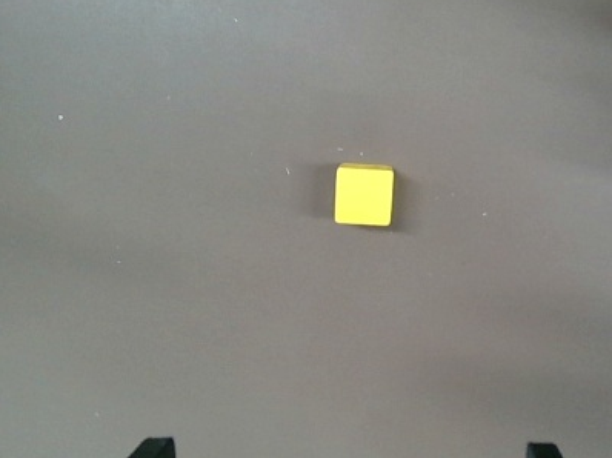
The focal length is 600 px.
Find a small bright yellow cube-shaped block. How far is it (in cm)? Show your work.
Location: (363, 188)
Endpoints: (364, 165), (364, 225)
Apparent size = 225 - 165 = 60 px
Actual size ≈ 5.3 cm
Depth = focal length · actual size / apparent size = 600 · 5.3 / 60 = 53.0 cm
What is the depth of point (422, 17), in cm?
53.4
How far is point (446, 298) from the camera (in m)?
0.594
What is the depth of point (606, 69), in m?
0.543
